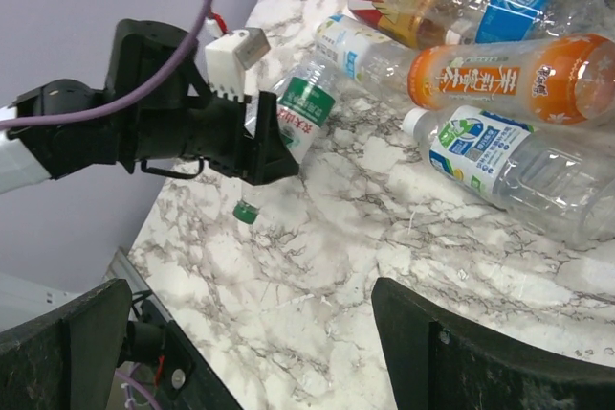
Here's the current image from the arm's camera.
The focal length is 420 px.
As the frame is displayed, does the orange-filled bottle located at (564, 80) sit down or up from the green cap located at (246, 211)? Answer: Up
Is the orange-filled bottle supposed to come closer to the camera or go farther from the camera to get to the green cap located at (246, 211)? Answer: Farther
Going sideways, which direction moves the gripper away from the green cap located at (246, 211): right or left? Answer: Right
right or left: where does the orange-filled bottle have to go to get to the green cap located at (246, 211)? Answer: Left
